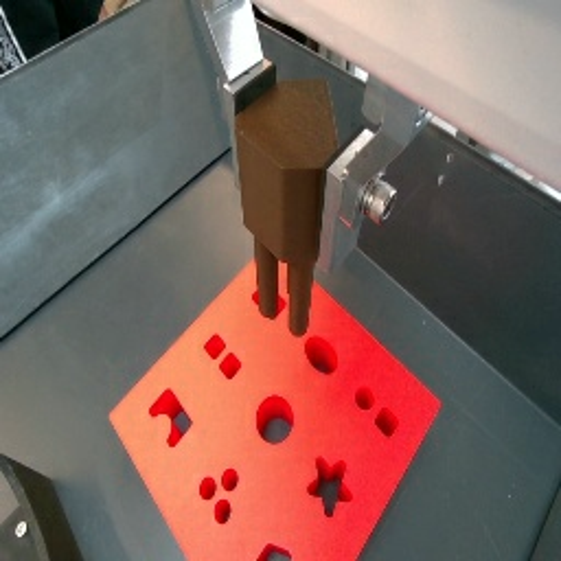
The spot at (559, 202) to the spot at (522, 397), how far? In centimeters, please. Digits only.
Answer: 16.8
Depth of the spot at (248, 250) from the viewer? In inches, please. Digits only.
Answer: 18.6
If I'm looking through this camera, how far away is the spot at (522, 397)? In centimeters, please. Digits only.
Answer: 36.5
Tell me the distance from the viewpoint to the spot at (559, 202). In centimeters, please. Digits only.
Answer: 28.3
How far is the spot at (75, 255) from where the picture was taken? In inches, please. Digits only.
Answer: 18.3
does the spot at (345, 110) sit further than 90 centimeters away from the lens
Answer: No
